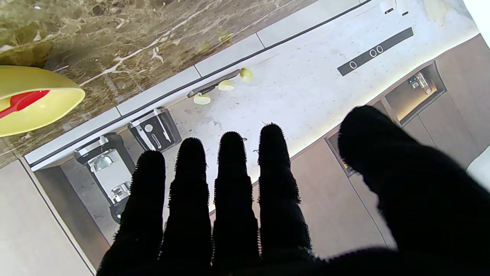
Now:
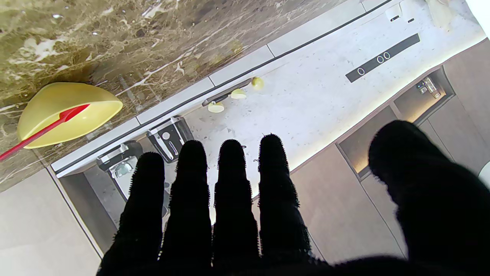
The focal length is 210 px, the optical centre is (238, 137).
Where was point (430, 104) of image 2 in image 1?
[421, 99]
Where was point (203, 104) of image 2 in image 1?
[188, 95]
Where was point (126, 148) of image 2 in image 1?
[106, 140]
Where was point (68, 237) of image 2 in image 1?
[43, 233]
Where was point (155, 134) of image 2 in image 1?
[137, 126]
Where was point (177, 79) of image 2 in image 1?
[156, 67]
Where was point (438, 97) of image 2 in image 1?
[429, 93]
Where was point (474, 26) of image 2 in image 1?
[468, 21]
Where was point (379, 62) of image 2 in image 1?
[371, 55]
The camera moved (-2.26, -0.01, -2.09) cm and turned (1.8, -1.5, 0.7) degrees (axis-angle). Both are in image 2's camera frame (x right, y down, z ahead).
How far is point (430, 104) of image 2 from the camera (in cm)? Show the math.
In image 1: (421, 99)
Lens distortion: small
Without the rotation = (421, 99) rotated by (-1.8, 1.5, -0.7) degrees = (429, 103)
Disparity in x = 429 - 430 = -1 px, too small to triangulate
Depth by eye: about 79.4 cm
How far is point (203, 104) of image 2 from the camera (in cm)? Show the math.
In image 1: (188, 95)
Lens distortion: small
Without the rotation = (188, 95) rotated by (-1.8, 1.5, -0.7) degrees = (194, 103)
Disparity in x = 194 - 203 = -9 px, too small to triangulate
Depth by eye: about 62.0 cm
